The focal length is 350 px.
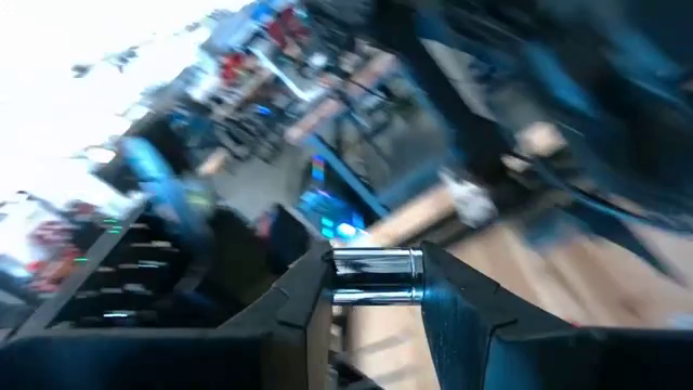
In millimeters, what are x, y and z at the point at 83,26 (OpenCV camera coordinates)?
(-2833, -1833, 3708)

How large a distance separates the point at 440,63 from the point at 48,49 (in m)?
4.468

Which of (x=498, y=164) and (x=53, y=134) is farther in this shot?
(x=53, y=134)

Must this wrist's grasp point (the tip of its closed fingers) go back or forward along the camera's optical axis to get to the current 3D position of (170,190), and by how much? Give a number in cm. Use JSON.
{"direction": "forward", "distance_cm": 11.2}

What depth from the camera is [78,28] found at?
3.642 m

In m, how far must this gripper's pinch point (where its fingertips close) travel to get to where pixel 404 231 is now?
0.648

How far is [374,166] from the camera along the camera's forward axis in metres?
2.494

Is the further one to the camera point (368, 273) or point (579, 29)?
point (579, 29)

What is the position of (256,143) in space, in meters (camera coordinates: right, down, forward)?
(-1.329, -0.781, 5.034)

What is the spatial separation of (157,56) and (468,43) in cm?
498.5

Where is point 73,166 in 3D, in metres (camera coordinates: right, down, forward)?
(-2.816, -0.323, 3.543)

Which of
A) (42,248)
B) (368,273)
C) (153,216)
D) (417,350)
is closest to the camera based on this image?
(368,273)

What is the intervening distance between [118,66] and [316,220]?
11.389 ft

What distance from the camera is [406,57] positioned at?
0.486 m

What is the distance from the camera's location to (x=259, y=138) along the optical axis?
196.23 inches

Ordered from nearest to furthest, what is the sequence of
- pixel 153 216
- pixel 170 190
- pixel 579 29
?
pixel 579 29, pixel 170 190, pixel 153 216

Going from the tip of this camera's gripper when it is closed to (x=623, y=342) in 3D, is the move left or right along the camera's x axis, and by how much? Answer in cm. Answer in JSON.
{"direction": "right", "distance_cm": 1.8}

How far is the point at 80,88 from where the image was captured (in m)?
3.689

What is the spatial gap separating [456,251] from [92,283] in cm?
52.4

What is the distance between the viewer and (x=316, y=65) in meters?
2.126

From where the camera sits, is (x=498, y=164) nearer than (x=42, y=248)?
Yes

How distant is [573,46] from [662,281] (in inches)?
13.24

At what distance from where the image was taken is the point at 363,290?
0.315ft

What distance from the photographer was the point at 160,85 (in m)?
4.396

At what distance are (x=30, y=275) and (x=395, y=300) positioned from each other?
4298mm

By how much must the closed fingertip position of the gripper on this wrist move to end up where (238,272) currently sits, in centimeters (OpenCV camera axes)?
(-8.8, 3.4, 14.0)

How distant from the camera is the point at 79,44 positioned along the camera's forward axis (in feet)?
12.032
